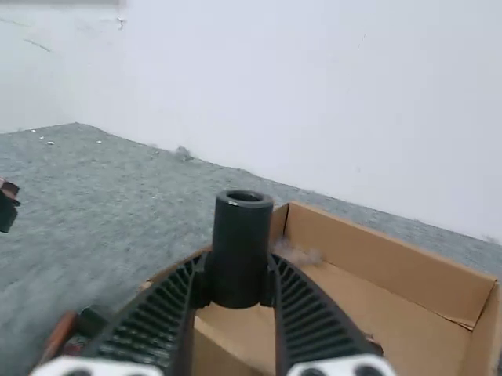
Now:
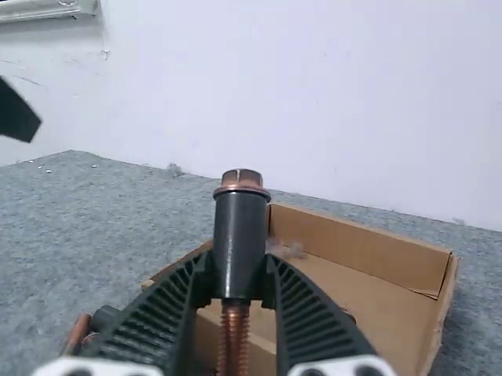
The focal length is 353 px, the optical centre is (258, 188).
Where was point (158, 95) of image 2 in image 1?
[173, 71]
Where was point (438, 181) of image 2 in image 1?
[472, 193]
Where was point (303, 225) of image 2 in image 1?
[324, 230]
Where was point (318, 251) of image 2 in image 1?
[338, 260]
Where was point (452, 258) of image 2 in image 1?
[497, 287]
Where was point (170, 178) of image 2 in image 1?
[178, 162]
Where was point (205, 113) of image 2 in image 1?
[222, 95]
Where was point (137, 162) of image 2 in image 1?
[144, 142]
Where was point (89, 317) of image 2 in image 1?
[75, 316]
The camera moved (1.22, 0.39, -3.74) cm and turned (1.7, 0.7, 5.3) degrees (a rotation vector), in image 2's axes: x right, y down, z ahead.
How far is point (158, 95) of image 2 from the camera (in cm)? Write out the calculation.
In image 1: (173, 71)
Lens distortion: small
Corrected for the turn = (173, 71) rotated by (-1.7, -0.7, -5.3) degrees = (159, 91)
Shift in y = 91 - 95 = -4 px, too small to triangulate
Depth ≈ 57.8 cm
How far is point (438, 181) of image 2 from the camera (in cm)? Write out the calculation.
In image 1: (472, 193)
Lens distortion: small
Corrected for the turn = (472, 193) rotated by (-1.7, -0.7, -5.3) degrees = (466, 184)
Shift in x = 466 - 438 = 28 px
Pixels from centre = 466 - 258 = 208 px
Depth = (focal length * move right - pixels from centre * move ahead) / shift = (353 * 1.22 - 208 * (-3.74)) / 28 = (430.66 - (-777.92)) / 28 = 1208.58 / 28 = 43.2 cm
